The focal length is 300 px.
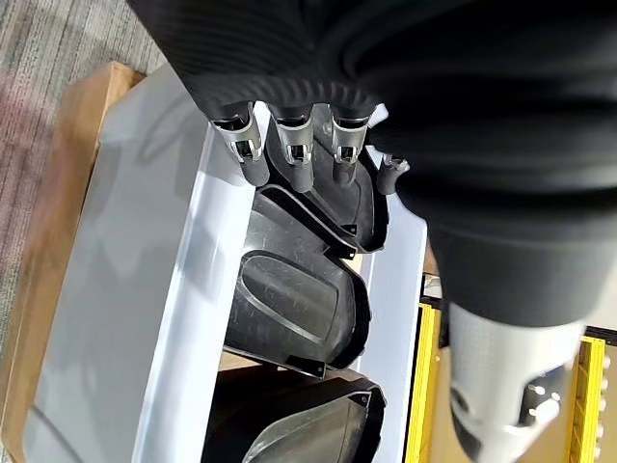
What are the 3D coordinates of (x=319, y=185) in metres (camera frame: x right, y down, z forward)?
(0.005, -0.074, 0.354)

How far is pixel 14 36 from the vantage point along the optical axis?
0.433 metres

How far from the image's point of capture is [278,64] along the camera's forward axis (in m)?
0.069

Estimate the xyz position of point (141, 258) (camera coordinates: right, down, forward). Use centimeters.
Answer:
(-11.9, 0.6, 20.8)

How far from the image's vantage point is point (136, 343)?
0.183m

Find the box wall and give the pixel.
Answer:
(193, 289)

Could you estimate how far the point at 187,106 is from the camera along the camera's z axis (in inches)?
8.32

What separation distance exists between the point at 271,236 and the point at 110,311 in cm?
14.2

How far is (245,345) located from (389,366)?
0.284 metres

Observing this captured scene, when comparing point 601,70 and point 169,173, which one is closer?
point 601,70

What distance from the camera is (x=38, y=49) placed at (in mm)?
455

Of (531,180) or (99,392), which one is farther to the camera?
(99,392)

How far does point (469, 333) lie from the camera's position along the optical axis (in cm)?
6.8

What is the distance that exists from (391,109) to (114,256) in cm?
26.2

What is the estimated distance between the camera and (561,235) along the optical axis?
0.050 meters

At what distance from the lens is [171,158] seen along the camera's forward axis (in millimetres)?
210

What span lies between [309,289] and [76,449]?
23.2 cm

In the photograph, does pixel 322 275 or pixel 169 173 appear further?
pixel 322 275
